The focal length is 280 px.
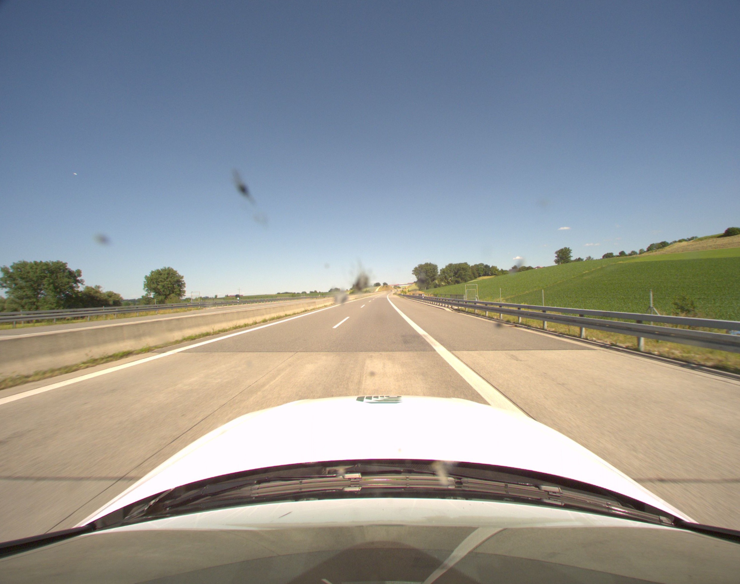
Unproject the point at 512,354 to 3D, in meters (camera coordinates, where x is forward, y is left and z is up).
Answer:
(6.80, -3.37, -1.54)

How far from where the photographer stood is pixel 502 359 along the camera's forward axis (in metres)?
6.21

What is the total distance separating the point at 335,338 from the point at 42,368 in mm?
6528

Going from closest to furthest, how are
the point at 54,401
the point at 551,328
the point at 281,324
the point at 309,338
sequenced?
the point at 54,401, the point at 309,338, the point at 551,328, the point at 281,324

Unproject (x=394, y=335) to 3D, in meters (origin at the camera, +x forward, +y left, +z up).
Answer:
(9.69, -0.66, -1.57)

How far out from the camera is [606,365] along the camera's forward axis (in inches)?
220

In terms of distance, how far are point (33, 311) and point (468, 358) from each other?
2536 cm

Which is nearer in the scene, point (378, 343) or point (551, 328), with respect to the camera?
point (378, 343)

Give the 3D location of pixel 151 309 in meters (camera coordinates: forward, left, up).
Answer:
(25.28, 20.45, -1.74)

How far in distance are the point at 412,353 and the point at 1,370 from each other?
787cm

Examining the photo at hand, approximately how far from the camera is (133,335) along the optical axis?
7.70 meters

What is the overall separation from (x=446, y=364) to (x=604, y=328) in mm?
5280

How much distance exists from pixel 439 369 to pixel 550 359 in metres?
2.68

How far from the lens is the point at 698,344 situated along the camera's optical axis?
215 inches

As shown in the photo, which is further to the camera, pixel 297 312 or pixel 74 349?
pixel 297 312

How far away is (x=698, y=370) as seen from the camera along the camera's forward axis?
5296 millimetres

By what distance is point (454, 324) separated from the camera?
12.9 meters

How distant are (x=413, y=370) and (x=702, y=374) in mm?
5142

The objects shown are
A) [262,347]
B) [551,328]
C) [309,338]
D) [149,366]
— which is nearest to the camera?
[149,366]

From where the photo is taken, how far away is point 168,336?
883 centimetres

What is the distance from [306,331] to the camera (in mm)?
11359

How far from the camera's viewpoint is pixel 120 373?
5.52m

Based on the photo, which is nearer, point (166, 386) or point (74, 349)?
point (166, 386)
